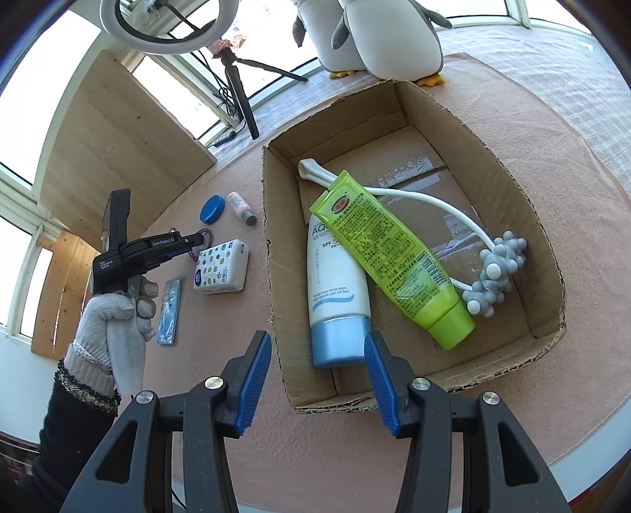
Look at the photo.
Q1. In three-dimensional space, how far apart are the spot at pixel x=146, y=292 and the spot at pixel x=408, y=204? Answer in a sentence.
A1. They're about 30.3cm apart.

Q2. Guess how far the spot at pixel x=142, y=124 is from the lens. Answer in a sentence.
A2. The depth is 33.1cm.

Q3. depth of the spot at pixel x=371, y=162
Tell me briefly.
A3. About 23.3cm from the camera.

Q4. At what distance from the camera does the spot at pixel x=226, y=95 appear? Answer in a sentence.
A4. The depth is 38.4cm.

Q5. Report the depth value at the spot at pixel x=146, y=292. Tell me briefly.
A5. Around 24.4cm.

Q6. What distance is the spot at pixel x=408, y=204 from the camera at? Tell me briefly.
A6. Looks like 19.9cm.

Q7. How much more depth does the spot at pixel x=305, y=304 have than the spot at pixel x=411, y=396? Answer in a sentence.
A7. I'd say 11.6cm.

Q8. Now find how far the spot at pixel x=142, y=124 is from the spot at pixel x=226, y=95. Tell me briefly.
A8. Best guess: 18.7cm.

